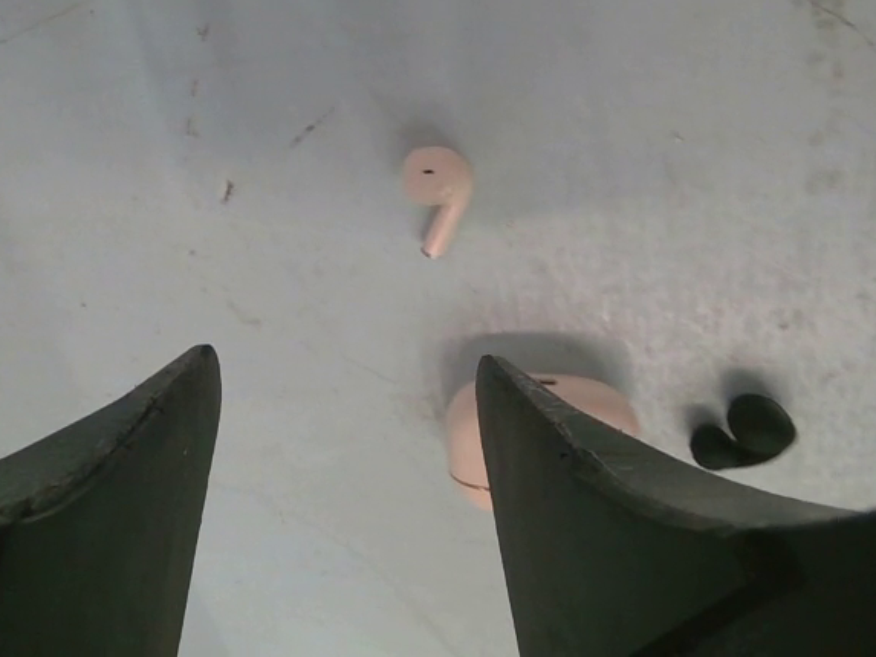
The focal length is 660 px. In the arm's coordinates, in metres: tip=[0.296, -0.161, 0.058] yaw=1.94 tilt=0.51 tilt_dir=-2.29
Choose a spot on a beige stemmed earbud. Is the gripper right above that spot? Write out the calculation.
Beige stemmed earbud: pixel (434, 171)
Where the gripper would land: (386, 281)
Offset right in the picture ≈ 0.013 m
Offset up in the picture ≈ 0.037 m
Picture right, in the arm's axes = (cos(yaw), sin(yaw)) = (cos(1.94), sin(1.94)) = (-0.361, 0.933)
Picture up, in the arm's axes = (-sin(yaw), cos(yaw)) = (-0.933, -0.361)
Move = offset right · picture right + offset up · picture up = 0.013 · (-0.361, 0.933) + 0.037 · (-0.933, -0.361) = (-0.039, -0.001) m
Target = tip + move = (0.296, -0.161) + (-0.039, -0.001) = (0.257, -0.162) m
Distance to move = √((-0.039)² + (-0.001)²) = 0.039 m
Lined up (within 0.02 m)? 0.039 ≥ 0.02, so no
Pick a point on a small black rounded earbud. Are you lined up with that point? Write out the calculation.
Small black rounded earbud: pixel (763, 428)
Where the gripper would land: (386, 281)
Offset right in the picture ≈ 0.104 m
Offset up in the picture ≈ -0.027 m
Picture right, in the arm's axes = (cos(yaw), sin(yaw)) = (cos(1.94), sin(1.94)) = (-0.361, 0.933)
Picture up, in the arm's axes = (-sin(yaw), cos(yaw)) = (-0.933, -0.361)
Move = offset right · picture right + offset up · picture up = 0.104 · (-0.361, 0.933) + (-0.027) · (-0.933, -0.361) = (-0.012, 0.107) m
Target = tip + move = (0.296, -0.161) + (-0.012, 0.107) = (0.284, -0.054) m
Distance to move = √((-0.012)² + 0.107²) = 0.108 m
Lined up (within 0.02 m)? 0.108 ≥ 0.02, so no
